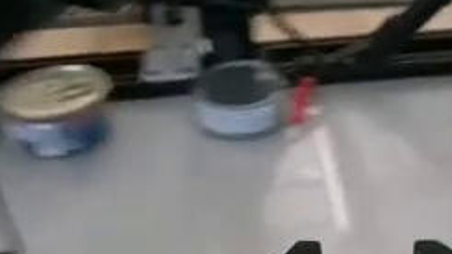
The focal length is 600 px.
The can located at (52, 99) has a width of 81 mm.
